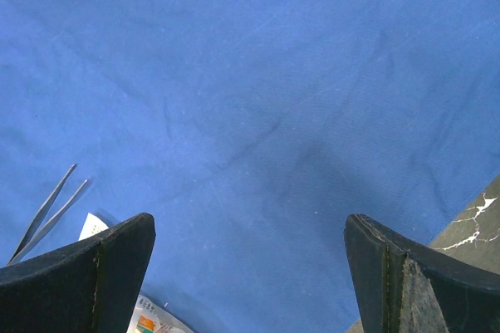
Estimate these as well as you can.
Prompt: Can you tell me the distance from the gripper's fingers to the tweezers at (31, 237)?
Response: 26.2 centimeters

